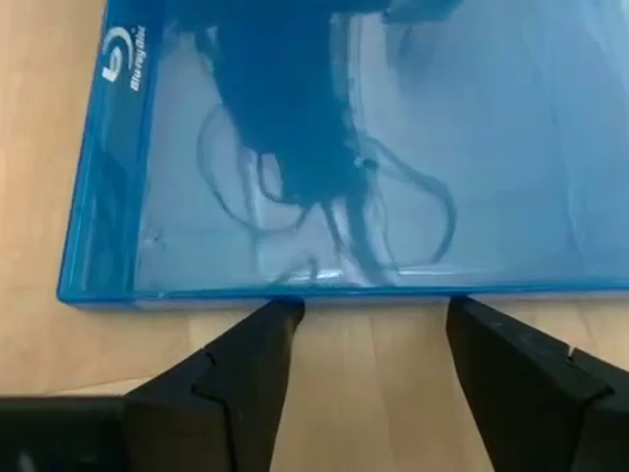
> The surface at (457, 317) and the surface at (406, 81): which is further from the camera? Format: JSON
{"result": "surface at (406, 81)"}
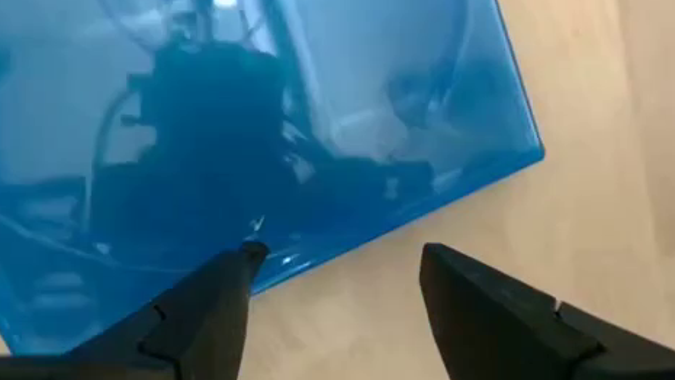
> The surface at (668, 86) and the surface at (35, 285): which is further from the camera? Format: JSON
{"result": "surface at (668, 86)"}
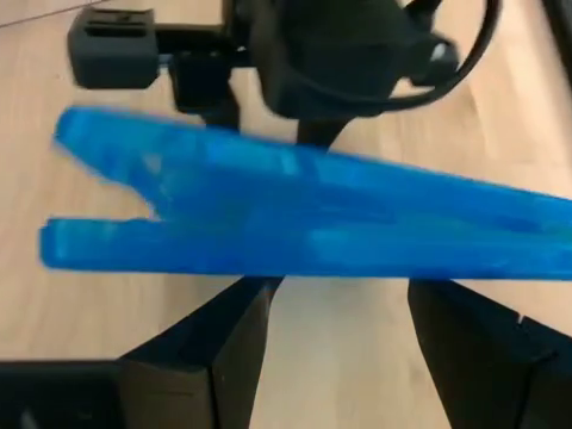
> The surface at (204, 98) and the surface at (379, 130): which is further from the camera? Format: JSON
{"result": "surface at (379, 130)"}
